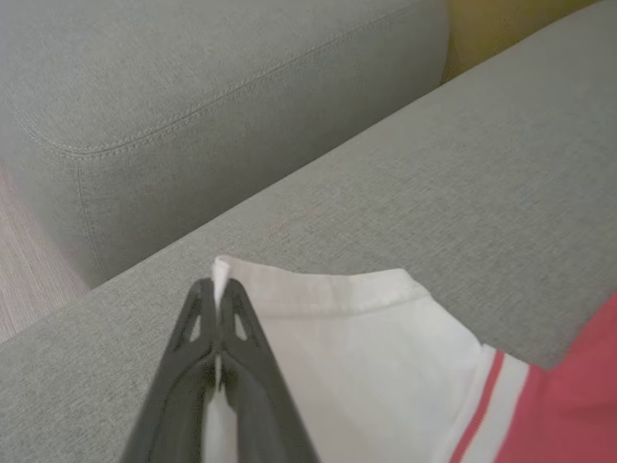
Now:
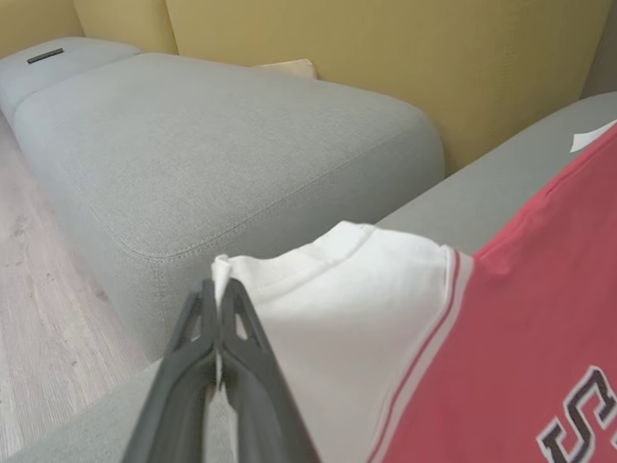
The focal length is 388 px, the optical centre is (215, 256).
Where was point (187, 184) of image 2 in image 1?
[122, 47]
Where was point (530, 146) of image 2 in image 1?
[573, 44]
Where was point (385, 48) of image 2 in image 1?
out of view
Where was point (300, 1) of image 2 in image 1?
out of view
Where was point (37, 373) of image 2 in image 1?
out of view
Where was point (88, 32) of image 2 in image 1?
out of view
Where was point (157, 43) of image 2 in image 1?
out of view
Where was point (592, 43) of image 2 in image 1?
out of view
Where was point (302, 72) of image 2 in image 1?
out of view
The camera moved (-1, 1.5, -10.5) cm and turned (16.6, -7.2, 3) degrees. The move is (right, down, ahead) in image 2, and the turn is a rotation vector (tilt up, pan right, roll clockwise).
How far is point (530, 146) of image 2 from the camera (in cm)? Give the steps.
Same point in image 1: (573, 44)
Lens distortion: too large to triangulate
Estimated depth ≈ 43.3 cm
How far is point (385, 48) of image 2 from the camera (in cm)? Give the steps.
Same point in image 1: out of view, so can't triangulate
Estimated depth ≈ 68.3 cm
